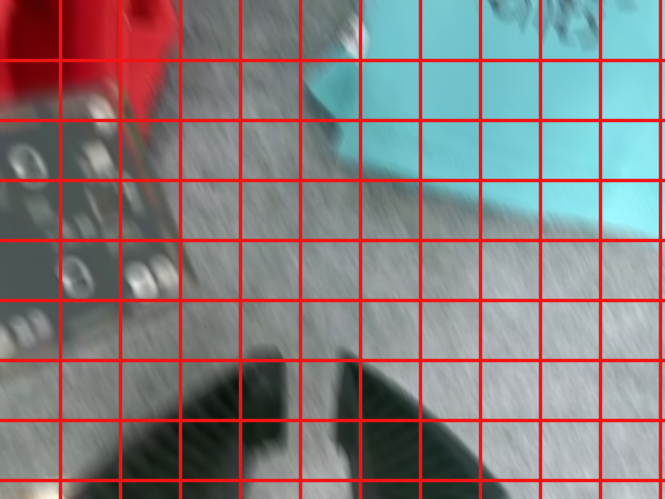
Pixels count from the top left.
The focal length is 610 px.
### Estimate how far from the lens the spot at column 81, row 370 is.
About 22.4 cm.

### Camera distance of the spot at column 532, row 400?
Depth: 25.7 cm.

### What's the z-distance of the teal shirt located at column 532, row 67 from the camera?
Close to 21.2 cm.

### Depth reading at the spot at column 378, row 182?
Depth: 23.2 cm.

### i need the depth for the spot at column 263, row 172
Roughly 22.5 cm.

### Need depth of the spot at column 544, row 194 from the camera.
21.4 cm or so.

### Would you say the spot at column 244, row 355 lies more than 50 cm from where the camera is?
No.

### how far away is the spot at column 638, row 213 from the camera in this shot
Somewhere near 21.8 cm.

